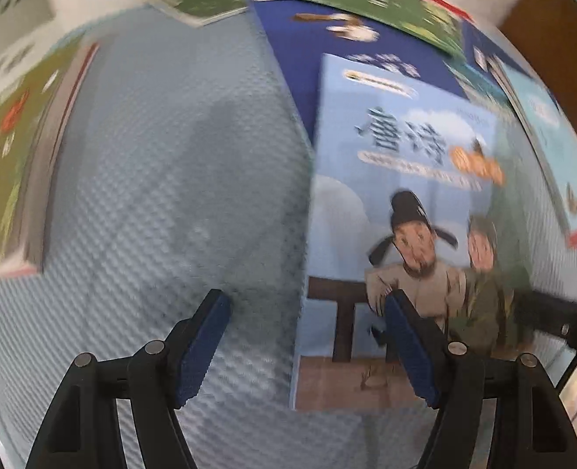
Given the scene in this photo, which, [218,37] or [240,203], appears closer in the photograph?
[240,203]

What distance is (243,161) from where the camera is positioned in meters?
0.136

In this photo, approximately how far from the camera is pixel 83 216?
11.8 cm

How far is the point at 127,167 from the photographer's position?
129mm

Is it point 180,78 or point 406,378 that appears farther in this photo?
point 180,78

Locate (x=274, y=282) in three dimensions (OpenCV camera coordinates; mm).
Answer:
(-6, 21, 120)

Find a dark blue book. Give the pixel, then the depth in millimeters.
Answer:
(295,67), 156 millimeters

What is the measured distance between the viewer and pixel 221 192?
0.426ft

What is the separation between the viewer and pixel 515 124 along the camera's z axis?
18.3 cm

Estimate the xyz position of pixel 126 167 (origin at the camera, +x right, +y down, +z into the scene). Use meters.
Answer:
(-0.093, -0.036, 0.129)

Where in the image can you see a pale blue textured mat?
(155, 176)

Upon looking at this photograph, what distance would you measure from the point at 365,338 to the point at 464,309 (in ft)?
0.200

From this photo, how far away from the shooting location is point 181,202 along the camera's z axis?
126 millimetres

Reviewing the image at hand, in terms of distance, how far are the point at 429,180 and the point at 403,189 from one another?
0.022 meters

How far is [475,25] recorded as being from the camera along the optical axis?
0.288 meters

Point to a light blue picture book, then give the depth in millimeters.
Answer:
(400, 203), 129 millimeters

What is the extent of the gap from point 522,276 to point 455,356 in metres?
0.128

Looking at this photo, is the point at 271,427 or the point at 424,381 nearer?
the point at 424,381

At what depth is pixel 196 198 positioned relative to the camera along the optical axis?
0.420 feet
